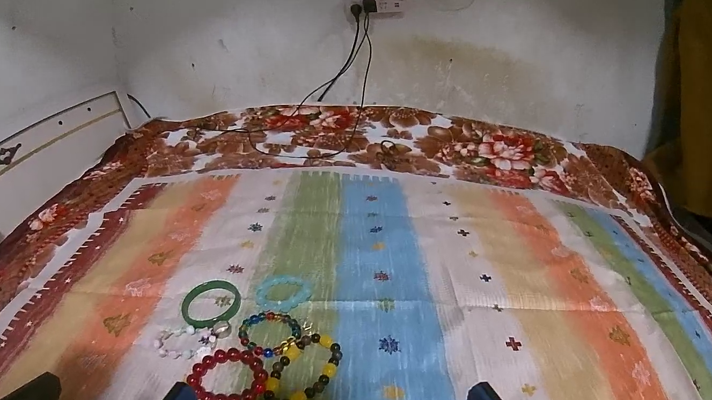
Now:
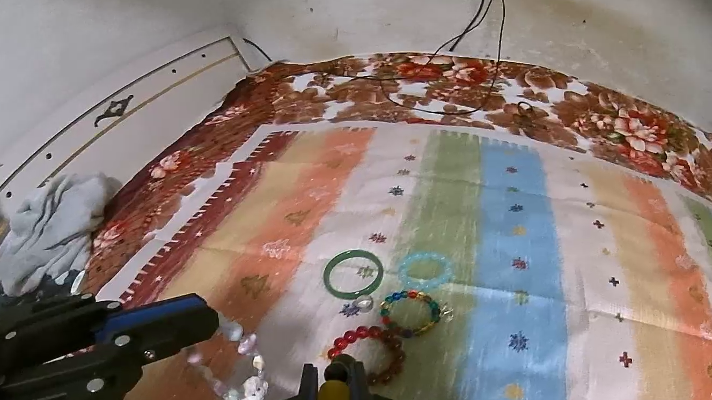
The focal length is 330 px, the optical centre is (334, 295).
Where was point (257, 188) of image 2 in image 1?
[125, 235]
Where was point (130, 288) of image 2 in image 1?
[3, 334]
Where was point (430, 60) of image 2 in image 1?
[298, 111]
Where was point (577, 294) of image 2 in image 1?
[446, 293]
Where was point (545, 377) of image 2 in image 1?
[425, 374]
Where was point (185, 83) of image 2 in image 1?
[70, 136]
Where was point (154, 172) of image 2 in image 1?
[32, 225]
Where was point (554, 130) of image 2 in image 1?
[417, 161]
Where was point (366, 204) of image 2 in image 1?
[225, 240]
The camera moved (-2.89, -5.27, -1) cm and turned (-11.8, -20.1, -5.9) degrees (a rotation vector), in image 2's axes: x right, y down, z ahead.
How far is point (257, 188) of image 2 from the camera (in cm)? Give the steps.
In image 1: (125, 235)
Lens distortion: too large to triangulate
Depth by eye ≈ 57.0 cm
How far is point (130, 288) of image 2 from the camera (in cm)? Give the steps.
In image 1: (3, 334)
Lens distortion: too large to triangulate
Depth by eye ≈ 45.4 cm
